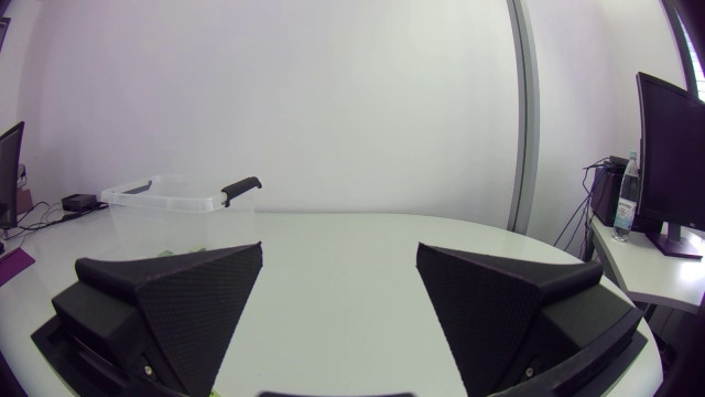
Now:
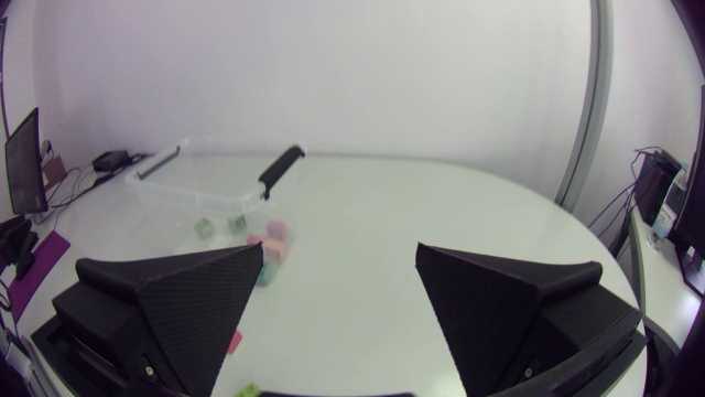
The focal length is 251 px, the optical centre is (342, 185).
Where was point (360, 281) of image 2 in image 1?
[314, 300]
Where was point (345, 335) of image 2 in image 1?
[300, 343]
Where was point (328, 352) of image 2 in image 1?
[284, 358]
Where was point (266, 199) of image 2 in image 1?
[226, 205]
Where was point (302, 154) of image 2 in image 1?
[259, 186]
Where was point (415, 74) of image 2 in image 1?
[361, 131]
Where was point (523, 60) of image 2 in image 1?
[459, 108]
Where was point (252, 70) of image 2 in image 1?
[218, 128]
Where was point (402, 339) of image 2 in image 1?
[359, 344]
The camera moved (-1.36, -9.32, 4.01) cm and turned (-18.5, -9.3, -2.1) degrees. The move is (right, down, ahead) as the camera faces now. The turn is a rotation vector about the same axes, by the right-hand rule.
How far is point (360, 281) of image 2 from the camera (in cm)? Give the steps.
Match in image 1: (314, 300)
Lens distortion: too large to triangulate
Estimated depth ≈ 36.8 cm
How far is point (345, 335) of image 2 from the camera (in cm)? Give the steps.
Match in image 1: (300, 343)
Lens distortion: too large to triangulate
Estimated depth ≈ 28.7 cm
